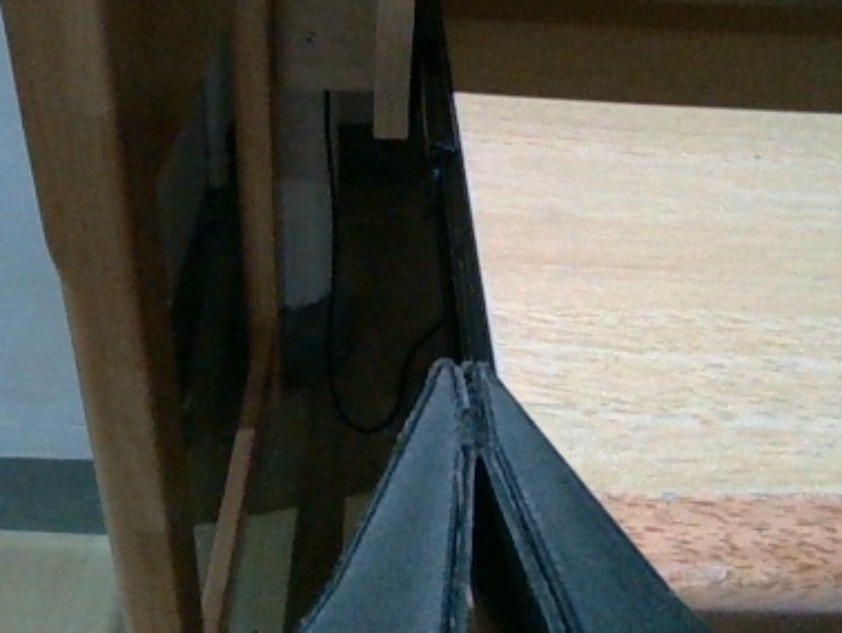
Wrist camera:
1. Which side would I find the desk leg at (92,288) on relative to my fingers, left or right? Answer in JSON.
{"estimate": "left"}
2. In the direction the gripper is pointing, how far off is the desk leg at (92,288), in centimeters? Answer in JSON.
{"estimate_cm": 22.8}
